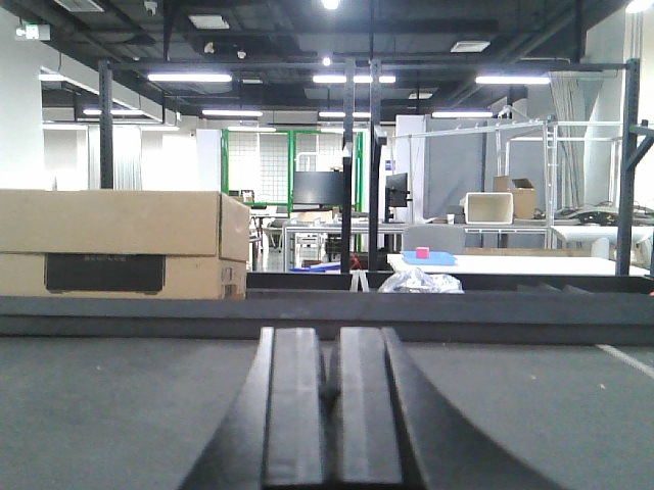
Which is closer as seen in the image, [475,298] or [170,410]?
[170,410]

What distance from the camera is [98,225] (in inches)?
38.99

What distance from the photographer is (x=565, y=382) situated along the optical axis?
731 millimetres

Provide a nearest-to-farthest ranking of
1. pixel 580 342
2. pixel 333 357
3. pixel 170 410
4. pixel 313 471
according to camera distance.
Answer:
pixel 313 471
pixel 333 357
pixel 170 410
pixel 580 342

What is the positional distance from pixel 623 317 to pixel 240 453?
1.061 metres

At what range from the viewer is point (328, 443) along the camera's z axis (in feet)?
0.264

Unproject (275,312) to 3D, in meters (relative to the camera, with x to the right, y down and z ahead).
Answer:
(-0.097, 0.160, 0.964)

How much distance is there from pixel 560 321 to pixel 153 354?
740 millimetres

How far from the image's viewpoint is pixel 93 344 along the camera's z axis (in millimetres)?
925

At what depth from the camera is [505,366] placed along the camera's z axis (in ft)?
2.622

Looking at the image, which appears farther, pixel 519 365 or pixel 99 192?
pixel 99 192

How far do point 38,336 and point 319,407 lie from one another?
1.056 meters

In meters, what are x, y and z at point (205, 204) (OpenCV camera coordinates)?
(-0.236, -0.048, 0.993)

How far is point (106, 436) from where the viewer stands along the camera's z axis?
558 mm

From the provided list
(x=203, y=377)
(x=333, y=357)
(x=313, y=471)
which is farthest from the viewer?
(x=203, y=377)

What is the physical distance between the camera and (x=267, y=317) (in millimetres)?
965

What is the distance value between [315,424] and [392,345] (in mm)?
29

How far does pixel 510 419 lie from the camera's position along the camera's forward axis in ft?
1.998

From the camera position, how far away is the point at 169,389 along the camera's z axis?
0.701 metres

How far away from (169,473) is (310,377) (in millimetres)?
464

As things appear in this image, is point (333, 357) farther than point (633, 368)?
No

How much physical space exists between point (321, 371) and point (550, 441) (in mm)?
551

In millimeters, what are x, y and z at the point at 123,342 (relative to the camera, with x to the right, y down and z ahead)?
(-372, 208, 934)
